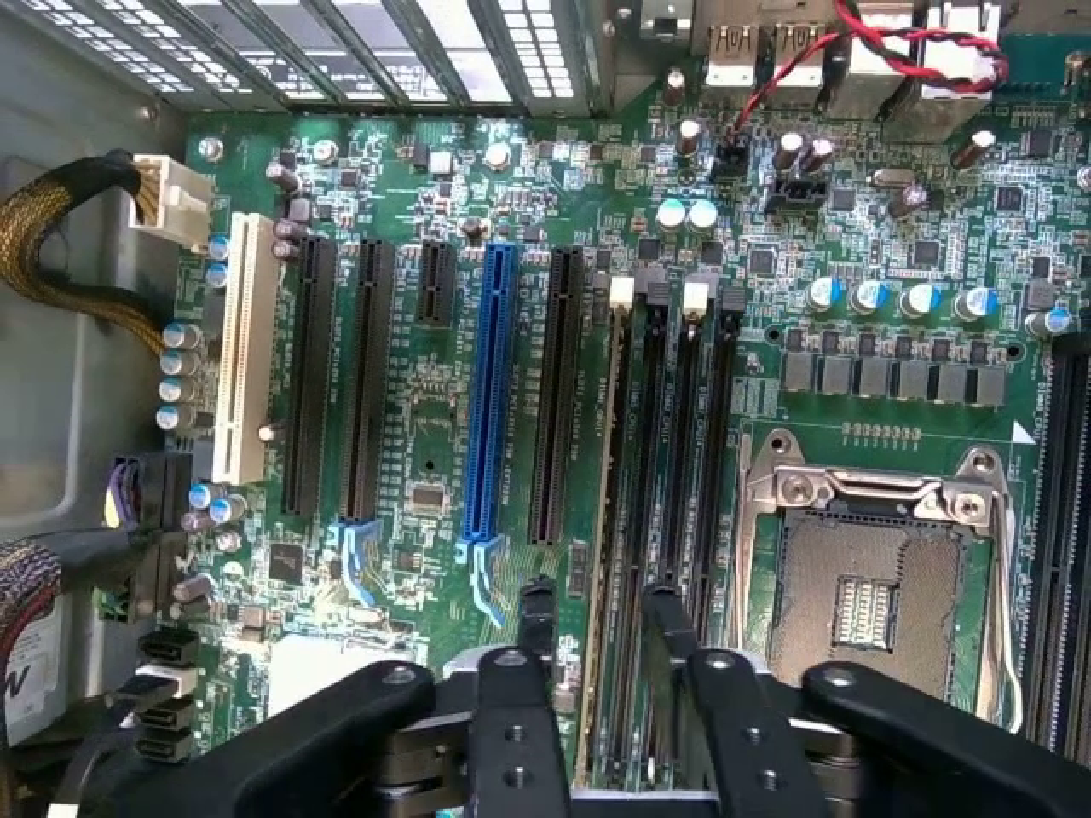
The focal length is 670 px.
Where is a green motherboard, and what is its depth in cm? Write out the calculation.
Position in the image: (411, 426)
Edges: (270, 437), (1040, 437)
Size in pixels = 1040 - 270 = 770 px
Real size ≈ 22.9 cm
Depth = focal length · real size / size in pixels = 670 · 22.9 / 770 = 19.9 cm
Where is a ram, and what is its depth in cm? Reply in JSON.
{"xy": [599, 512], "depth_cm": 20.3}
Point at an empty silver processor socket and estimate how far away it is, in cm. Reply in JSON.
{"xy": [863, 590], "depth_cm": 19.3}
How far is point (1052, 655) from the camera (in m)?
0.184
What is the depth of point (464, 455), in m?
0.213
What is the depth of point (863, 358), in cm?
18.9
